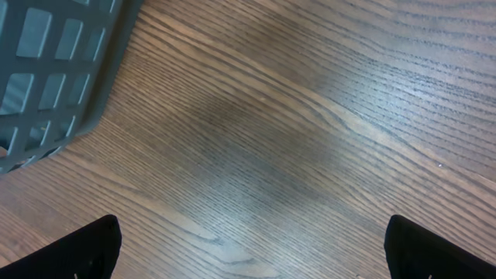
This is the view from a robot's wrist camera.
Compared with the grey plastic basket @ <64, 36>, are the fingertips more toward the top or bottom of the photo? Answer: bottom
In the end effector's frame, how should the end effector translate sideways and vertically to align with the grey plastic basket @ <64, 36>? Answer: left: 11.9cm, up: 6.2cm
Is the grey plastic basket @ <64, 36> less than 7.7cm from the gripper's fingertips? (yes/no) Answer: no
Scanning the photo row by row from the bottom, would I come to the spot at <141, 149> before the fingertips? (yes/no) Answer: no
